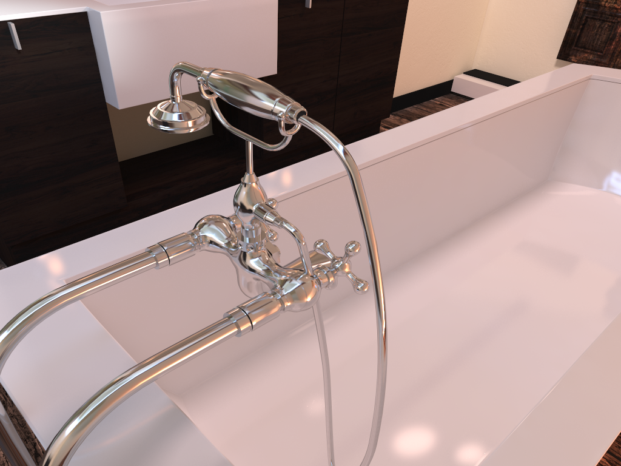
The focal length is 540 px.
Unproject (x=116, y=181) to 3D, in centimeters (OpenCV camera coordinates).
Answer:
(-65, -25, 181)

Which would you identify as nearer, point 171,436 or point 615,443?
point 171,436

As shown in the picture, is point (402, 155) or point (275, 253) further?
point (402, 155)

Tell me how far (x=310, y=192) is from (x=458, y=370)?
53 cm

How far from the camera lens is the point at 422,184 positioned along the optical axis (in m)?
1.45

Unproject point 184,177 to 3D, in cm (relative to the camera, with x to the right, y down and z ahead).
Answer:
(-49, -30, 209)

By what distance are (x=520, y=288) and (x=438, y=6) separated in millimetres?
2300

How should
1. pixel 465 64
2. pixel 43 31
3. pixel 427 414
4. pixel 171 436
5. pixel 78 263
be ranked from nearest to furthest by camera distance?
pixel 171 436, pixel 78 263, pixel 427 414, pixel 43 31, pixel 465 64

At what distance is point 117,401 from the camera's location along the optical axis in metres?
0.48

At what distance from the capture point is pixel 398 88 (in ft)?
10.8

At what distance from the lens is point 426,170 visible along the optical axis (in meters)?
1.42

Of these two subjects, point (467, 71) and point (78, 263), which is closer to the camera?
point (78, 263)

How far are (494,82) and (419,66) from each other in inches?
22.5

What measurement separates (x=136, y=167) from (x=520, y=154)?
1.44m

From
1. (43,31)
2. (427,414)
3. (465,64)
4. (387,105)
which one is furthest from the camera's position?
(465,64)

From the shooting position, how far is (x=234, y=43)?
1.78 meters

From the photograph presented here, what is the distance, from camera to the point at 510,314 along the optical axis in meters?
1.38

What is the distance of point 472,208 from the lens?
5.62 ft

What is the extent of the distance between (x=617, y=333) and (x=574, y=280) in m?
0.78

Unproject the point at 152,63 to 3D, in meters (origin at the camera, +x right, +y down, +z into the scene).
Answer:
(-0.47, -0.57, 1.61)

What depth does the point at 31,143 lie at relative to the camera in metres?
1.55

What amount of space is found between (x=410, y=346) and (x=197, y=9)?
1175mm

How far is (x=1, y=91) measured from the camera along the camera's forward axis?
143cm
